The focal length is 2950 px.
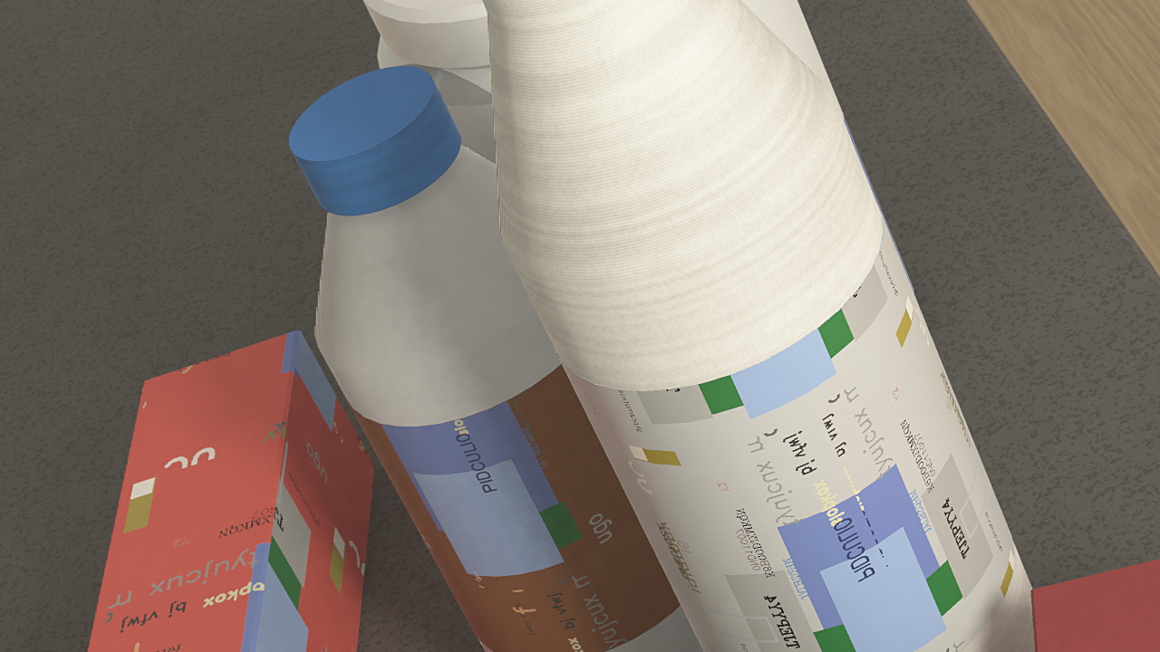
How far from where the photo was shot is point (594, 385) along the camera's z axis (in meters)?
0.491

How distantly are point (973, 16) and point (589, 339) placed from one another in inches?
12.45

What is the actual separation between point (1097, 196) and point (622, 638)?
0.557 feet

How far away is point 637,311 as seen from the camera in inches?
18.57

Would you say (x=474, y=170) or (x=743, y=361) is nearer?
(x=743, y=361)

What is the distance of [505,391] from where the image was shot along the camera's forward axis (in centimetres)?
56.1

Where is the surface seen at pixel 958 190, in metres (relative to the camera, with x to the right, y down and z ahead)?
(0.091, -0.032, 0.707)

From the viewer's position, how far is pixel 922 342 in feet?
1.648

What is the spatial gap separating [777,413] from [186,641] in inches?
6.79

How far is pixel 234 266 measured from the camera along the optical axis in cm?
81.4

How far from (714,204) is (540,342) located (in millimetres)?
103

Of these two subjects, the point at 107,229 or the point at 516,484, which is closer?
the point at 516,484

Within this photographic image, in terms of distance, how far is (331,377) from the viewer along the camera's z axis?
0.749 m

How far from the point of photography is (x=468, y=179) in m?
0.560

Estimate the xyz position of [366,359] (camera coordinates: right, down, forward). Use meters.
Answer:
(-0.041, 0.006, 0.562)

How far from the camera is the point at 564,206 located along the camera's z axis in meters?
0.469

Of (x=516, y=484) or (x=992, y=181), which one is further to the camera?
(x=992, y=181)

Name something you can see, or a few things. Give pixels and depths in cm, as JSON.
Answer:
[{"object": "bottle", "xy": [469, 382], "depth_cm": 55.8}]
